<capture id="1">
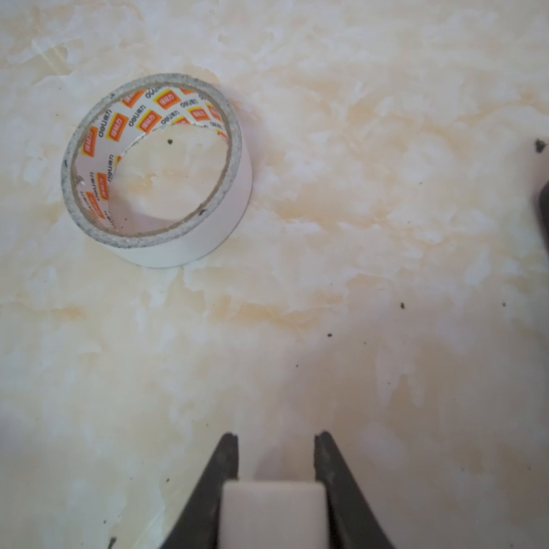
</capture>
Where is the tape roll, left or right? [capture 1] Left.
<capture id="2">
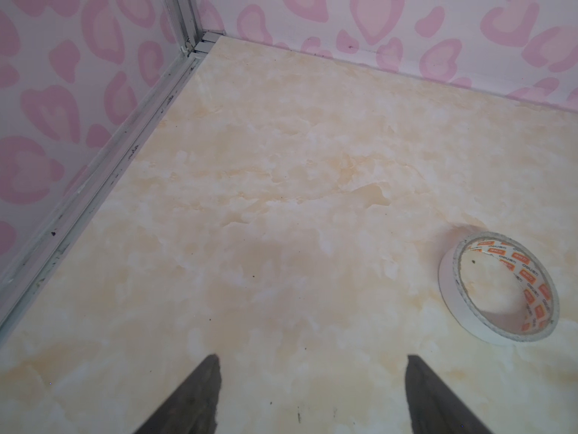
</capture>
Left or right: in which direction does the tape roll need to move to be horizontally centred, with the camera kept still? Left.
